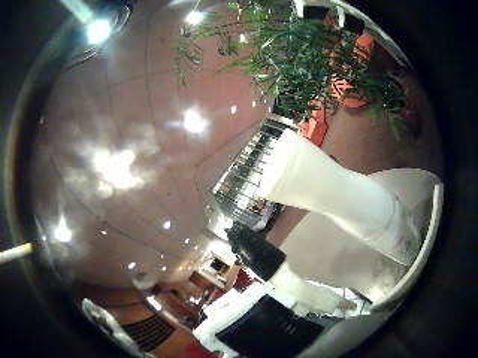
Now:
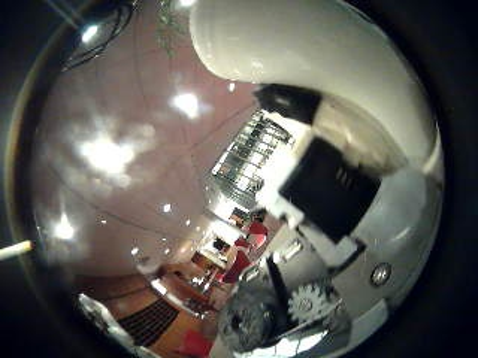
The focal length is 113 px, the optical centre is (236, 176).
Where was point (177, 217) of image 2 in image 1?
[176, 234]
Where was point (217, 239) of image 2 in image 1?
[215, 260]
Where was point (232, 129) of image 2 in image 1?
[232, 149]
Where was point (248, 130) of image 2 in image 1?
[248, 150]
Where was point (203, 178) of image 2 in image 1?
[204, 197]
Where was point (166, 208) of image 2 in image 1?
[166, 224]
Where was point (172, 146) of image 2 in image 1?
[175, 165]
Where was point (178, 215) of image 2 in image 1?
[177, 233]
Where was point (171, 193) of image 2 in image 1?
[171, 209]
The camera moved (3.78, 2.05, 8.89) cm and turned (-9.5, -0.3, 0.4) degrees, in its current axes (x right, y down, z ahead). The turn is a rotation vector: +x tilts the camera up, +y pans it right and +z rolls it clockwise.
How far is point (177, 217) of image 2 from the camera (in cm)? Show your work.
Match in image 1: (176, 234)
Lens distortion: too large to triangulate
Depth ~ 392.1 cm
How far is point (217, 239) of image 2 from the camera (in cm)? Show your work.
Match in image 1: (215, 260)
Lens distortion: too large to triangulate
Depth ~ 629.9 cm
